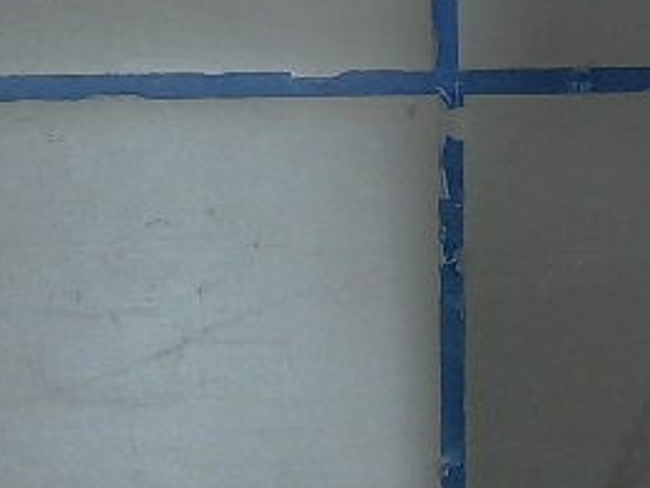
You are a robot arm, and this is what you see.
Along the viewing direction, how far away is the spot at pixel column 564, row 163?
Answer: 45 centimeters
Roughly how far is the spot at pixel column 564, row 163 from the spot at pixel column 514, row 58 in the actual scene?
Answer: 5 centimeters
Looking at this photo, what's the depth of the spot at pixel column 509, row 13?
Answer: 44 centimeters
